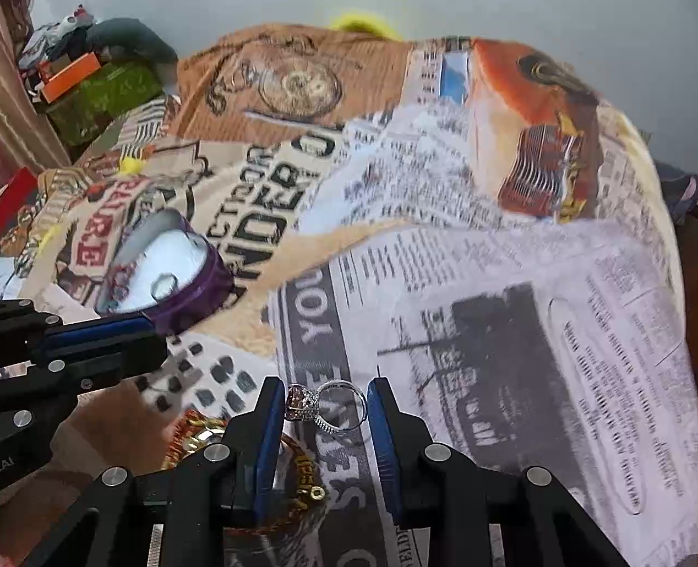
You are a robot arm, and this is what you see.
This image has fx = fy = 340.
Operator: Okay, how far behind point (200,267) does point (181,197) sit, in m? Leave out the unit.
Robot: 0.080
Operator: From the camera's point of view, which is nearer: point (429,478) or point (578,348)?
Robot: point (429,478)
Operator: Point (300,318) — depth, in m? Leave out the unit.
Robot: 0.162
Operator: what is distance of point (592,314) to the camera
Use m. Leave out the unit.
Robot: 0.169
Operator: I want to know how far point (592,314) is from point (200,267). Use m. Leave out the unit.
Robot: 0.243
